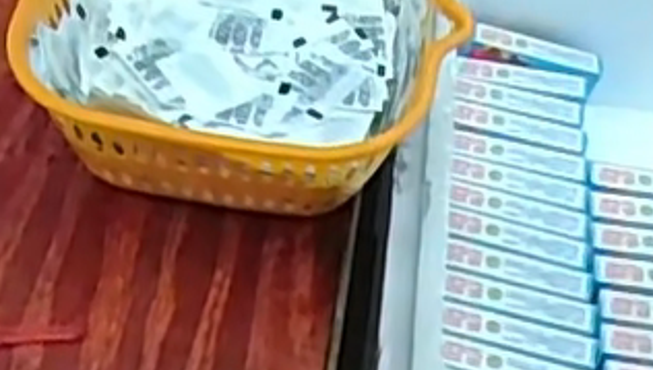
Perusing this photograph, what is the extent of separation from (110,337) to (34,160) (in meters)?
0.080

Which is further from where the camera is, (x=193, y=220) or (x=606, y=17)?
(x=606, y=17)

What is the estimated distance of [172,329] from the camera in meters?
0.376

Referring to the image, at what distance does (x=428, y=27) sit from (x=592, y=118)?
477mm

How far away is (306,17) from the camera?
0.422 metres

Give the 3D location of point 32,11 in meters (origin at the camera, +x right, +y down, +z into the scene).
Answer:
(-0.096, -0.056, 0.382)

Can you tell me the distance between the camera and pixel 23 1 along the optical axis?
380 millimetres

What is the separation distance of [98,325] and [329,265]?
3.06 inches

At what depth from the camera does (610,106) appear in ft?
2.739

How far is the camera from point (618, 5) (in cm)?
76.9

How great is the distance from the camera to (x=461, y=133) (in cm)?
73.5

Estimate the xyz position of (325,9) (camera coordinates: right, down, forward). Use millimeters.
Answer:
(0, -64, 426)

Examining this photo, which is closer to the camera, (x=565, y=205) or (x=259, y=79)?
(x=259, y=79)

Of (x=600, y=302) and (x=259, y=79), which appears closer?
(x=259, y=79)

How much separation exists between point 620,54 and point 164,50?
476mm

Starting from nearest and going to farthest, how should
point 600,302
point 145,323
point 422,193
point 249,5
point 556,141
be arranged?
1. point 145,323
2. point 249,5
3. point 422,193
4. point 600,302
5. point 556,141

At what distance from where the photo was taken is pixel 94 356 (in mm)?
368

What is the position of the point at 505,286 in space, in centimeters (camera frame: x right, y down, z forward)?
(10.0, 5.7, 66.6)

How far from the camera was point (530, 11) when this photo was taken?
2.550ft

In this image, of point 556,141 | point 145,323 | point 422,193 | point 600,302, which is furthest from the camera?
point 556,141

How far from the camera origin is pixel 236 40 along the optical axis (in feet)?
1.348

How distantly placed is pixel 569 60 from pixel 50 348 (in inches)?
19.81

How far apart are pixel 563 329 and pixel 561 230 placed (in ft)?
0.226
